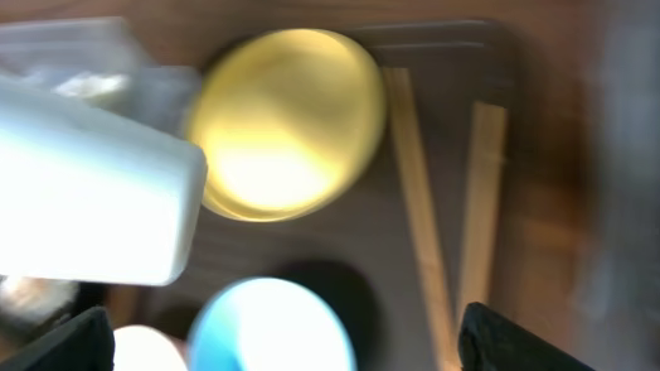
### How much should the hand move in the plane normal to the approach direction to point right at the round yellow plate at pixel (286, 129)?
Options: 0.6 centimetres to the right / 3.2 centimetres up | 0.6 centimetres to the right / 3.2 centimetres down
0.6 centimetres to the right / 3.2 centimetres down

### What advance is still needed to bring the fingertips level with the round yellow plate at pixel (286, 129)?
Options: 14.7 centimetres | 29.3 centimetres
29.3 centimetres

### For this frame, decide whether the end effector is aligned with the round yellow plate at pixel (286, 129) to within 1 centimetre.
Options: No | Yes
No

